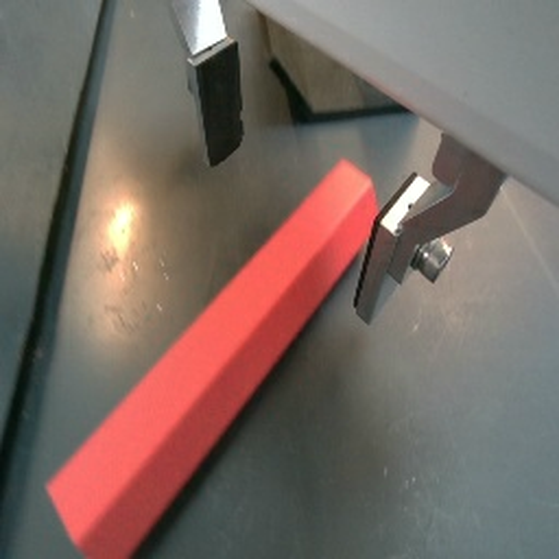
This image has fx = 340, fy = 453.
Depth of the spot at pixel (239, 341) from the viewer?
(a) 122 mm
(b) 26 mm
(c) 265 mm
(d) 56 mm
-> (a) 122 mm
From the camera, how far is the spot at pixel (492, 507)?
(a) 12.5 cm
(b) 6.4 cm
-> (a) 12.5 cm
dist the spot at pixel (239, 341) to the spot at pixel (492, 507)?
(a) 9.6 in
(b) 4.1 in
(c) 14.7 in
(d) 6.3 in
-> (b) 4.1 in
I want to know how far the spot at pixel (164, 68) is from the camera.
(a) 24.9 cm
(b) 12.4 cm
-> (a) 24.9 cm
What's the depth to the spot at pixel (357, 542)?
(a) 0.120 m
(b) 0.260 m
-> (a) 0.120 m
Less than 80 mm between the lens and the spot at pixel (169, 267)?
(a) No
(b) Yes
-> (a) No
